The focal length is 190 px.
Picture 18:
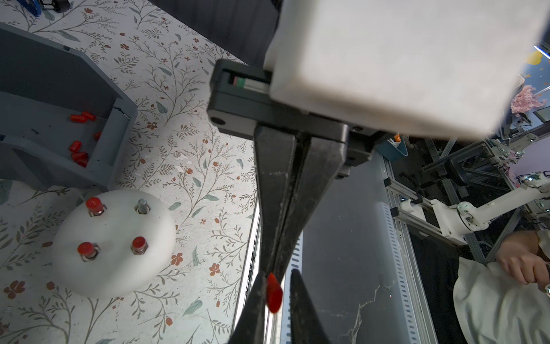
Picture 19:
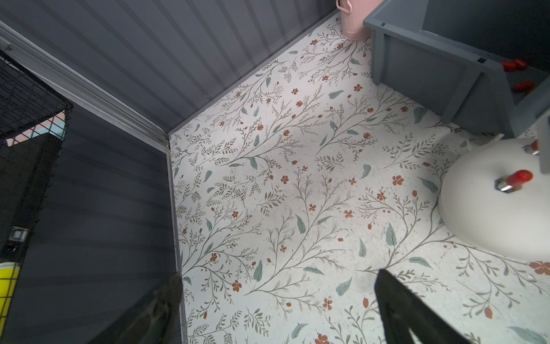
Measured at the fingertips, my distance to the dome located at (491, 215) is 23 cm.
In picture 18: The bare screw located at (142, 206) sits 19 cm from the gripper's fingertips.
